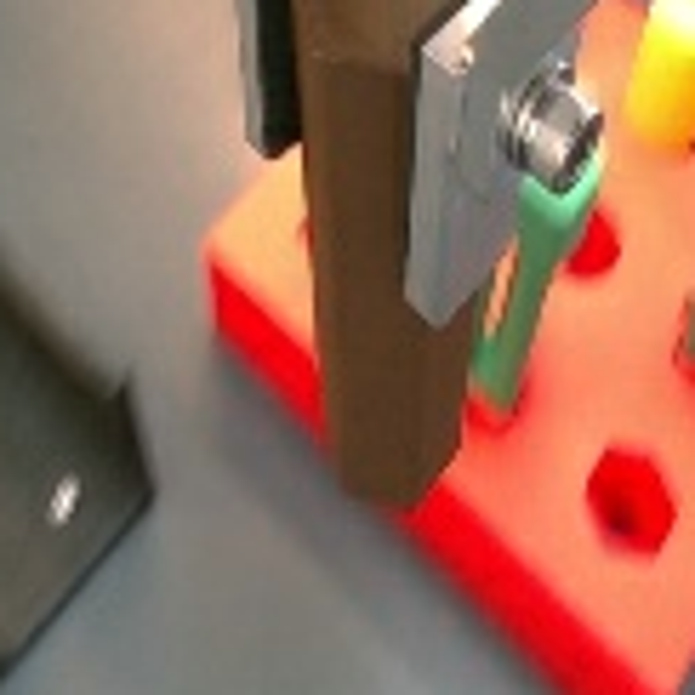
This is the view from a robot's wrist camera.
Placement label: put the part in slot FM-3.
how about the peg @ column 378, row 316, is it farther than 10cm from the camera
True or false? true
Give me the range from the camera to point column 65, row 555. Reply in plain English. Maybe 36.6cm.
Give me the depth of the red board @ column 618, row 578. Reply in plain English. Approximately 32.4cm.
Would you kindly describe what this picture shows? A brown, block-shaped piece sits between metal gripper parts in front of a red board with holes, with a green peg-like piece standing in the board and a yellow object near the top right corner.
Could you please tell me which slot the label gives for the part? The label gives slot FM-3.
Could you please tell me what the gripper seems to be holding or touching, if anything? A brown, block-shaped piece
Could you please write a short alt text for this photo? Close-up of a gripper with a brown block over a red board with holes.
